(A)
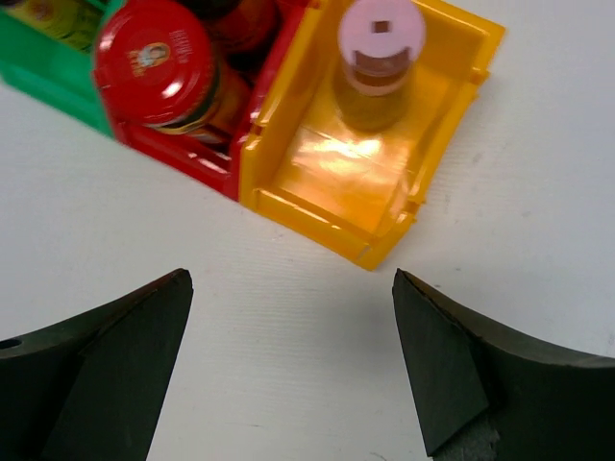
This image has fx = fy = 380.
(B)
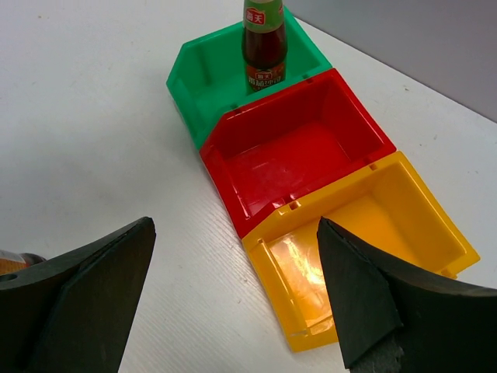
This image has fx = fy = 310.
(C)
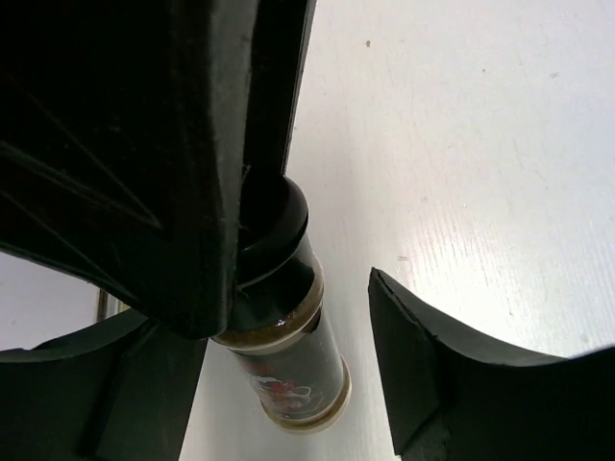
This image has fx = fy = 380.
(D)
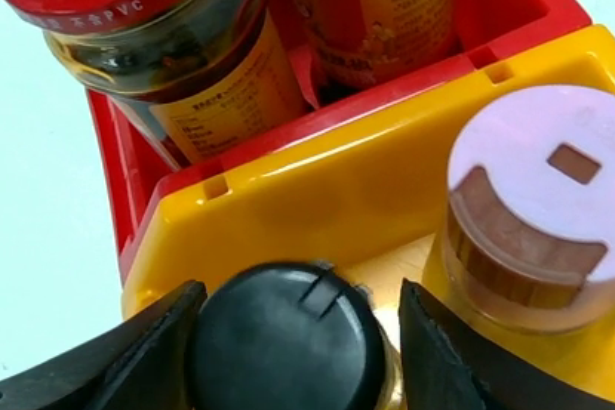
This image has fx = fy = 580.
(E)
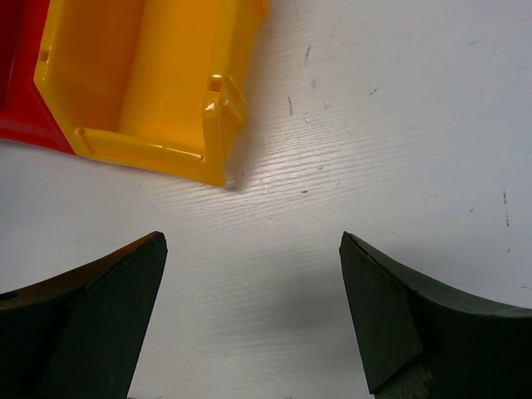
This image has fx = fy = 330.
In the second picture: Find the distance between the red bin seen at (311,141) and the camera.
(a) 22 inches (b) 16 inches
b
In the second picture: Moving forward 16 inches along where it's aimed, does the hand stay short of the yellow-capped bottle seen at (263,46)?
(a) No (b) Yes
a
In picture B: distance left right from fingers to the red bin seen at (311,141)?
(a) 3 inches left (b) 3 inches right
b
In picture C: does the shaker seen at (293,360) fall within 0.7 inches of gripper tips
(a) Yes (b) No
b
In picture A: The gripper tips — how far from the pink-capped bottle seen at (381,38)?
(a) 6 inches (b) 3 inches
a
